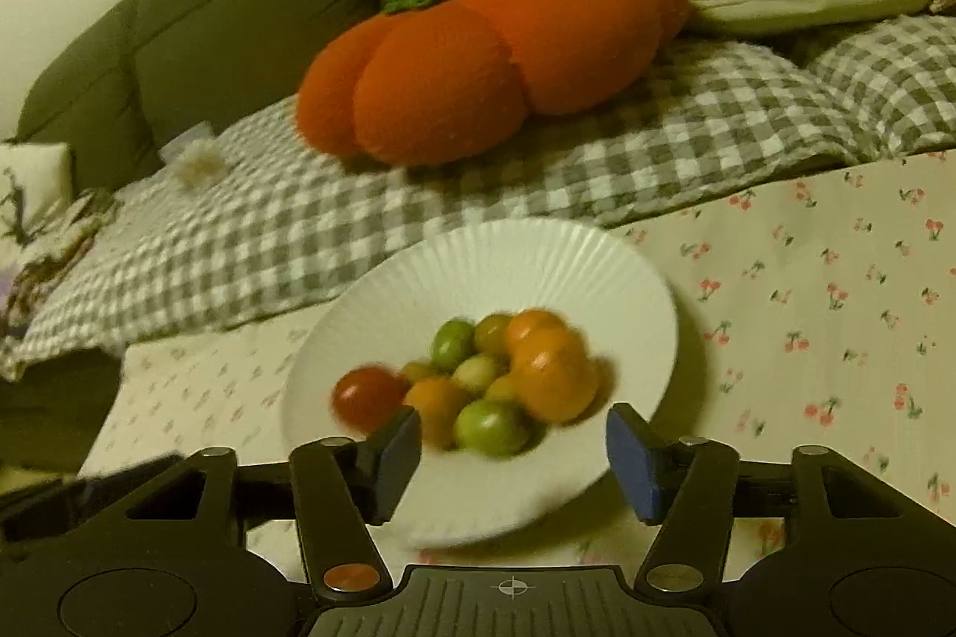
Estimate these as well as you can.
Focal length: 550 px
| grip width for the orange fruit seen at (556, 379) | 4 cm |
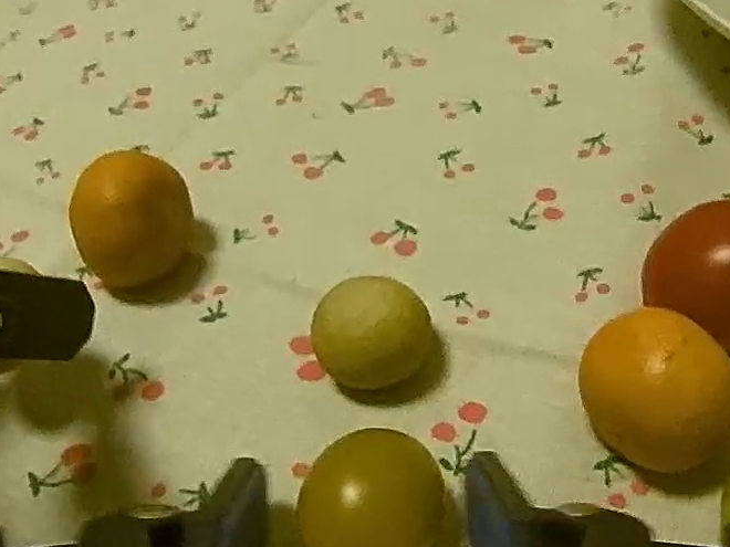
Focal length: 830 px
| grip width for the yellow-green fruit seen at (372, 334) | 3 cm |
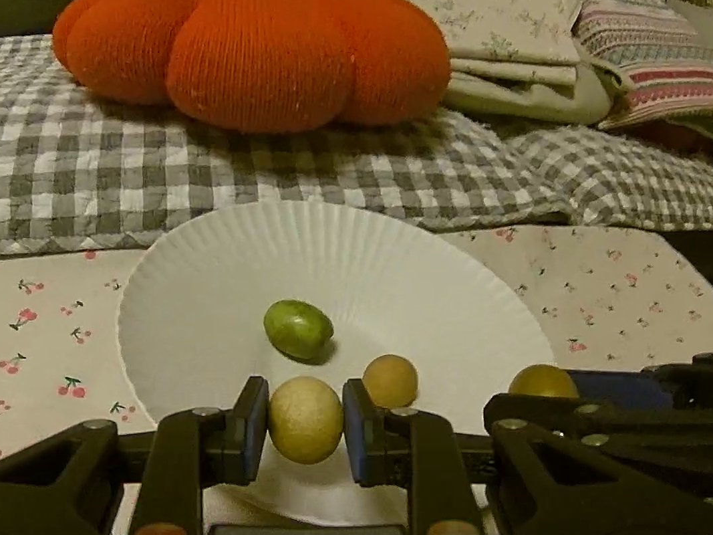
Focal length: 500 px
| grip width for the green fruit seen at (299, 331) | 3 cm |
